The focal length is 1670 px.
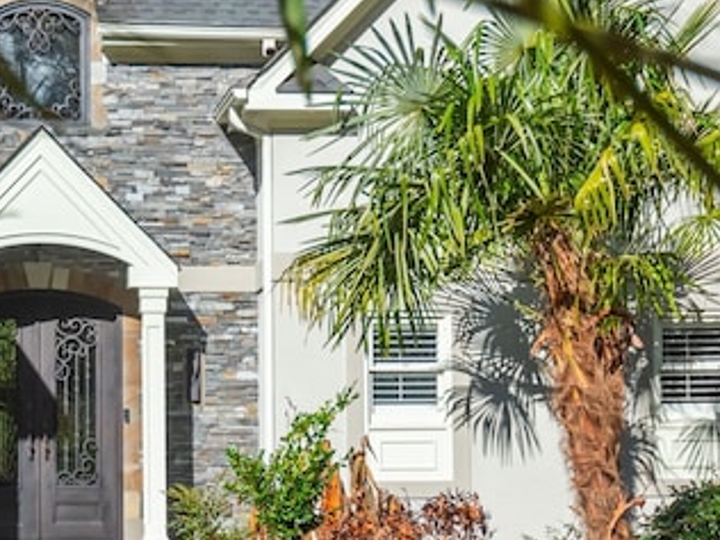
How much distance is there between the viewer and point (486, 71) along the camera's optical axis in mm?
11213

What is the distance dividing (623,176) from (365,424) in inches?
211

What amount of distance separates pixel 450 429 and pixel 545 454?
87 centimetres

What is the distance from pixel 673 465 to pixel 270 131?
4.52m

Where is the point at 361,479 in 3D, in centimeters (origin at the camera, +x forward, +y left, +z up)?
(1384, -1, -174)

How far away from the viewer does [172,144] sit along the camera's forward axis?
53.1 ft

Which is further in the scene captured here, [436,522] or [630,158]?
[436,522]

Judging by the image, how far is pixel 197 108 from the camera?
639 inches

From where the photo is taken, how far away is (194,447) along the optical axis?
15.8 meters

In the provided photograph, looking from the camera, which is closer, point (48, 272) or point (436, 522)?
point (436, 522)

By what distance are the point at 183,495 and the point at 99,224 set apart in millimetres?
2604

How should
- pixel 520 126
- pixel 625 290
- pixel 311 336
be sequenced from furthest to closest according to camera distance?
pixel 311 336 > pixel 625 290 > pixel 520 126

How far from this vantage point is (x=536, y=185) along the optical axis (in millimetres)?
9470

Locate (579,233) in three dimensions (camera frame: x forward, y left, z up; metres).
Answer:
(9.62, -1.25, 0.21)

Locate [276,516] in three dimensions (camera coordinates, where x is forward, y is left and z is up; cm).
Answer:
(1206, 60, -179)

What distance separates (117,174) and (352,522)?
4792 millimetres

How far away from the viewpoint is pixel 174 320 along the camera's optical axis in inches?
625

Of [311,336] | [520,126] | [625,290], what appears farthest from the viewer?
[311,336]

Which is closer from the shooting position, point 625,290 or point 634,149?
point 634,149

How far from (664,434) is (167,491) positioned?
456 centimetres

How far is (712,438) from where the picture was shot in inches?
572

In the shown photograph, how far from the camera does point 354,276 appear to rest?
10299mm

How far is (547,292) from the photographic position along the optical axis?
994 cm
